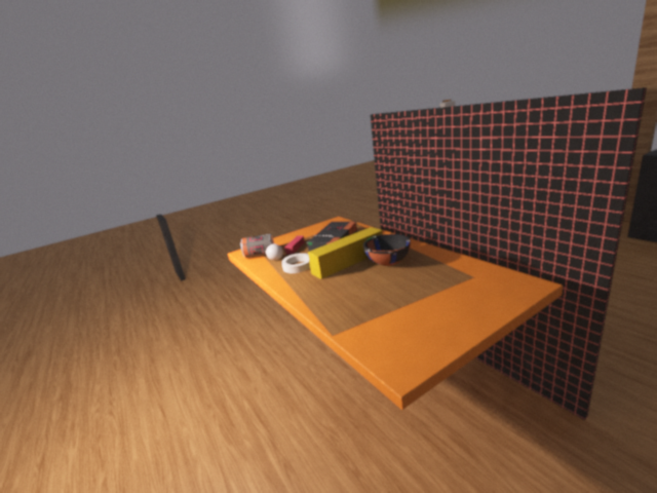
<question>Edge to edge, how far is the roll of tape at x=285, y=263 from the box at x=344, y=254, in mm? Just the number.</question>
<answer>38</answer>
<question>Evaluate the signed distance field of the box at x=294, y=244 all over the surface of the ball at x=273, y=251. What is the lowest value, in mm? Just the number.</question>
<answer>18</answer>
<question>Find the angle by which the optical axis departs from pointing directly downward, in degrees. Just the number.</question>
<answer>68</answer>
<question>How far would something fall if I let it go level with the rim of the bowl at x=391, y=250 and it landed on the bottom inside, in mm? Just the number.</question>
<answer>63</answer>
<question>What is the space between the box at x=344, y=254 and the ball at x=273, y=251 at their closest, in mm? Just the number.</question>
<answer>176</answer>
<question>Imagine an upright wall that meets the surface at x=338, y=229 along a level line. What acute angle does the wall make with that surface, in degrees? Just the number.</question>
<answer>89</answer>
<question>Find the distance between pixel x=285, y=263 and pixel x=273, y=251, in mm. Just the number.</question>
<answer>92</answer>
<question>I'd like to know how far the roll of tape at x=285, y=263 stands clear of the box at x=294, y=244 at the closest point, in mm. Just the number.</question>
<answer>61</answer>
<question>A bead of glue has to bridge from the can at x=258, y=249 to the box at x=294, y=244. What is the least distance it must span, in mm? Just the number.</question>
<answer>43</answer>
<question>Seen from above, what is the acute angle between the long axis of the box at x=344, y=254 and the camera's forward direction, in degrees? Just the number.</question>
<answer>58</answer>
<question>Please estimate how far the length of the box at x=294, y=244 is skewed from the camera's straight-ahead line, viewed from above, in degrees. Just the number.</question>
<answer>22</answer>
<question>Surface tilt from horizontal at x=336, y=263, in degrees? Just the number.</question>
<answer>90</answer>
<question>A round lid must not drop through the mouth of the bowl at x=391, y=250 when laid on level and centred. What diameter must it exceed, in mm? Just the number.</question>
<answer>133</answer>
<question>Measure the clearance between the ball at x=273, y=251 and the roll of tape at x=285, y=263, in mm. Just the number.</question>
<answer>41</answer>
